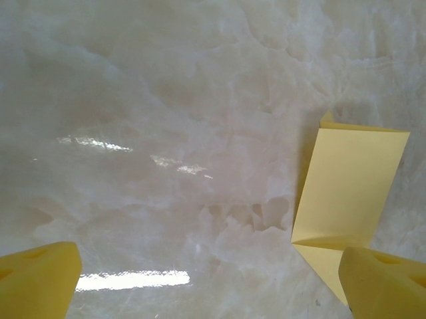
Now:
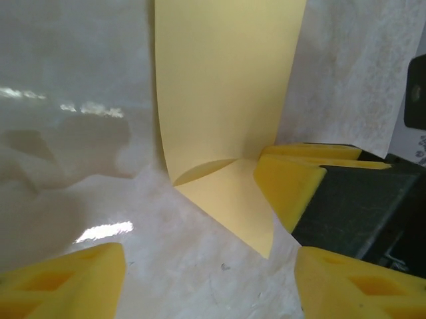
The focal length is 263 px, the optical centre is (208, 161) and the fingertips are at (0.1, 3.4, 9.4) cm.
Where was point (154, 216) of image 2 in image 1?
[289, 254]
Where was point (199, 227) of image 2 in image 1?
[307, 268]
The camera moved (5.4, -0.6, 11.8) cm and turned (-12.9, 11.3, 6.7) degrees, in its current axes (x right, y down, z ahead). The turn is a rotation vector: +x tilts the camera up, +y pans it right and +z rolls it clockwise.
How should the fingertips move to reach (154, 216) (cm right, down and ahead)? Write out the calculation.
Same point in image 1: (289, 254)
Lens distortion: small
Without the rotation = (289, 254) rotated by (12.9, -11.3, -6.7) degrees = (238, 183)
Disparity in x = 238 - 154 = 84 px
Pixels from centre = 238 - 208 = 30 px
Depth = (focal length · move right - pixels from centre · move ahead) / disparity = (263 · 5.4 - 30 · 11.8) / 84 = (1420.2 - 354) / 84 = 1066.2 / 84 = 12.7 cm
Right of the camera = (x - centre x) · depth / focal length = (154 - 208) · 12.7 / 263 = -2.6 cm
Down from the camera = (y - centre y) · depth / focal length = (216 - 161) · 12.7 / 263 = 2.7 cm
Offset = (right, down, depth) - fingertips = (-2.6, 2.7, 12.7) - (0.1, 3.4, 9.4) = (-2.7, -0.7, 3.3) cm
Is that point where the fingertips would close? no
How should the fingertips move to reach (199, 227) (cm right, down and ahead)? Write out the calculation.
Same point in image 1: (307, 268)
Lens distortion: small
Without the rotation = (307, 268) rotated by (12.9, -11.3, -6.7) degrees = (254, 192)
Disparity in x = 254 - 199 = 55 px
Pixels from centre = 254 - 208 = 46 px
Depth = (focal length · move right - pixels from centre · move ahead) / disparity = (263 · 5.4 - 46 · 11.8) / 55 = (1420.2 - 542.8) / 55 = 877.4 / 55 = 16.0 cm
Right of the camera = (x - centre x) · depth / focal length = (199 - 208) · 16.0 / 263 = -0.5 cm
Down from the camera = (y - centre y) · depth / focal length = (227 - 161) · 16.0 / 263 = 4.0 cm
Offset = (right, down, depth) - fingertips = (-0.5, 4.0, 16.0) - (0.1, 3.4, 9.4) = (-0.6, 0.6, 6.6) cm
Is that point where the fingertips would close? no
